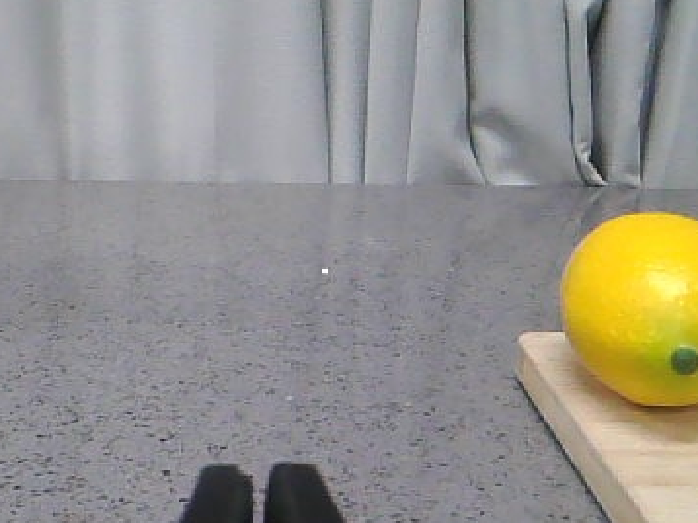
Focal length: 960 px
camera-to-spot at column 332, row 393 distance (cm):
39.0
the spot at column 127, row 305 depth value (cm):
47.1
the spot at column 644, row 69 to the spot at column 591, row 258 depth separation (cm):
36.5
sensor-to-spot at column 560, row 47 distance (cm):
69.4
